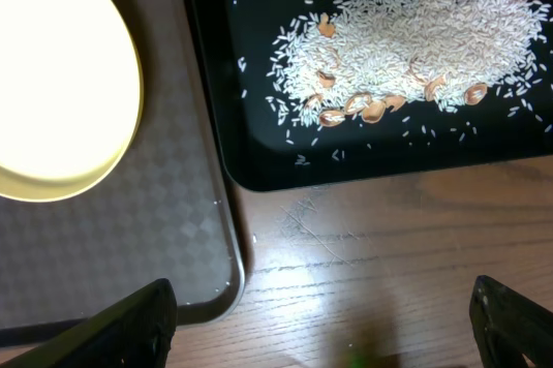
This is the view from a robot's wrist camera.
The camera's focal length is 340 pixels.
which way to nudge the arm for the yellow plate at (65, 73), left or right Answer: left
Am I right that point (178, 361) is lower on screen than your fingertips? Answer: yes
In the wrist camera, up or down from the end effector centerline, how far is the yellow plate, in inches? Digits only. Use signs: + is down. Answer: -1.6
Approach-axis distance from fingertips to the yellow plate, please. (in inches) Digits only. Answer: 7.9
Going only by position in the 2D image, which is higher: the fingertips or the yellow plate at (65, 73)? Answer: the yellow plate at (65, 73)
